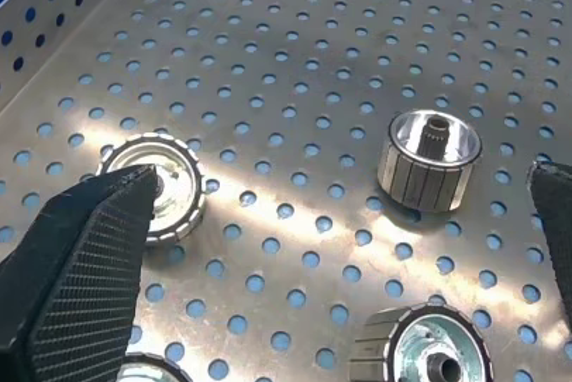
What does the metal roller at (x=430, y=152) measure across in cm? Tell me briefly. That'd be about 3.3 centimeters.
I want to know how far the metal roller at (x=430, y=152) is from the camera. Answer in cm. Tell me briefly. Roughly 21.4 centimeters.
